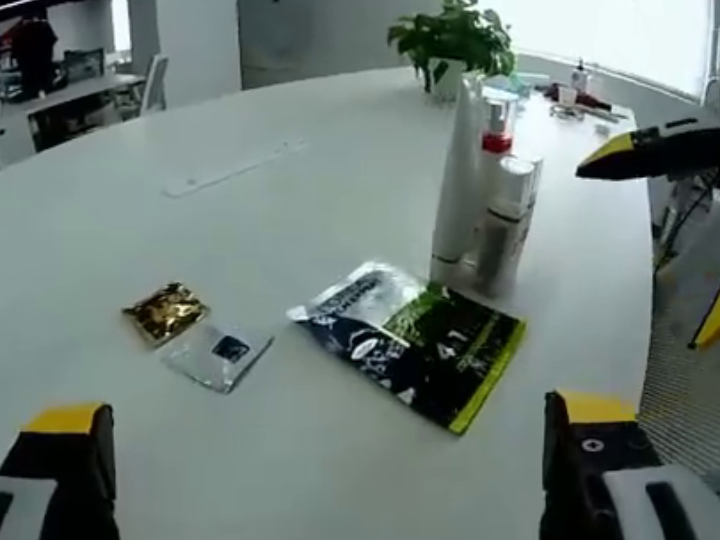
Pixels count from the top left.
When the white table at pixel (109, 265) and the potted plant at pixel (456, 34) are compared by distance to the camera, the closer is the white table.
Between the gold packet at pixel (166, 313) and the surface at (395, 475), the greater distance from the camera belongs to the gold packet at pixel (166, 313).
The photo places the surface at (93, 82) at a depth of 202cm.
